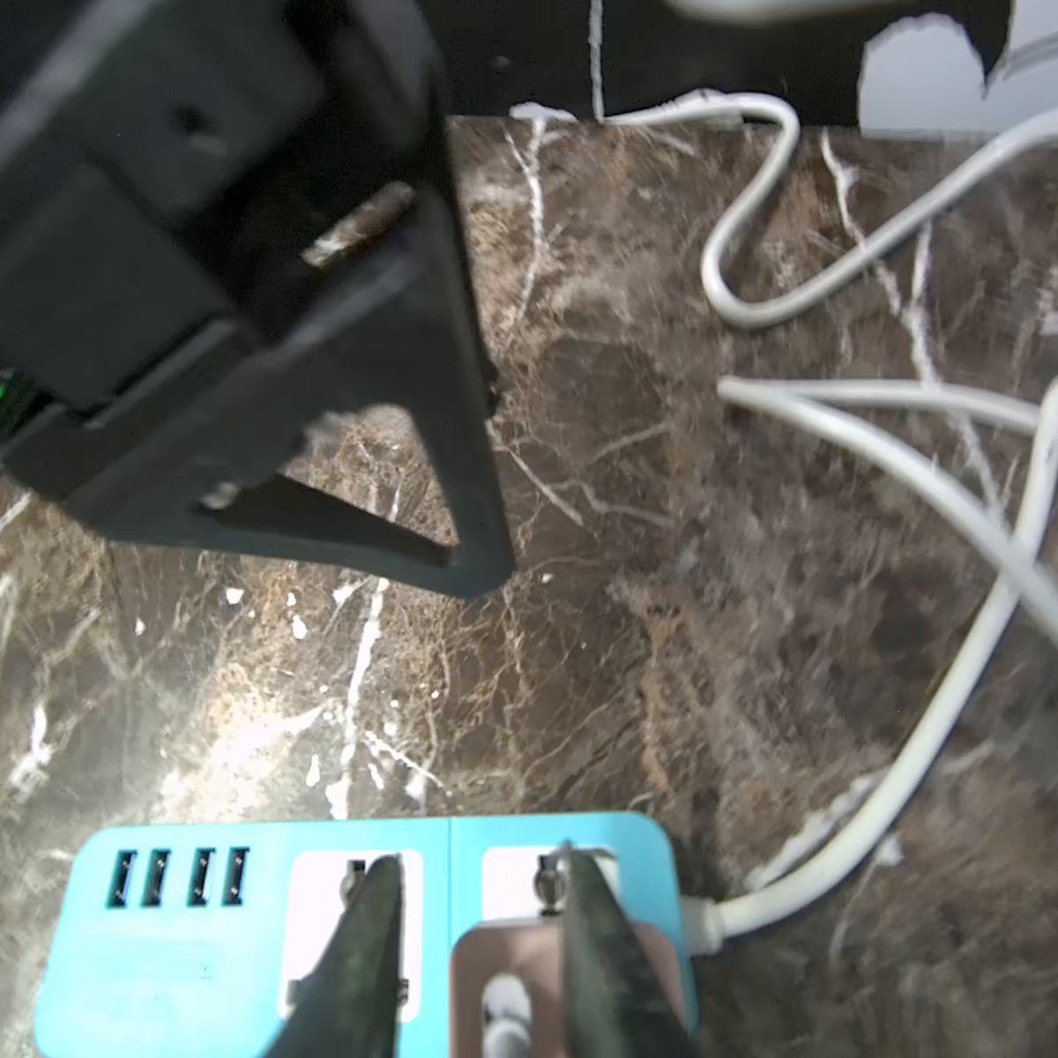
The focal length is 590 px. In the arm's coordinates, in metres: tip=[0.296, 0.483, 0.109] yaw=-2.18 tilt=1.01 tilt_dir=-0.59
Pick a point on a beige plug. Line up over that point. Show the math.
Beige plug: at (512, 953)
Where the gripper would land: (484, 900)
Error right in the picture ≈ 0.006 m
Error up in the picture ≈ -0.009 m
Picture right, in the arm's axes = (cos(yaw), sin(yaw)) = (cos(-2.18), sin(-2.18)) = (-0.572, -0.820)
Picture up, in the arm's axes = (-sin(yaw), cos(yaw)) = (0.820, -0.572)
Move = error right · picture right + error up · picture up = 0.006 · (-0.572, -0.820) + (-0.009) · (0.820, -0.572) = (-0.011, 0.000) m
Target = tip + move = (0.296, 0.483) + (-0.011, 0.000) = (0.285, 0.483) m
Distance to move = √((-0.011)² + 0.000²) = 0.011 m
Lined up already (within 0.02 m)? 0.011 < 0.02, so yes
